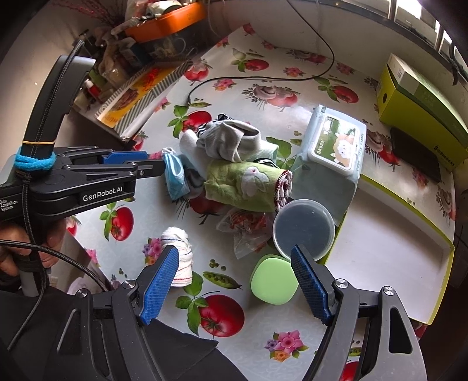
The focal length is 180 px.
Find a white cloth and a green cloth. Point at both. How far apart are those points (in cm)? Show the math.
White cloth: pixel (176, 237), depth ≈ 22.8 cm
Green cloth: pixel (246, 185), depth ≈ 21.2 cm
Offset in the image plane ≈ 11.3 cm
Depth offset = 22.8 - 21.2 = 1.6 cm
Straight-line distance = sqrt(offset in the image plane^2 + depth offset^2) = sqrt(11.3^2 + 1.6^2) = 11.4 cm
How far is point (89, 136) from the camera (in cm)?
75.1
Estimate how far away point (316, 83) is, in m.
0.335
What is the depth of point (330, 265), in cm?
21.2
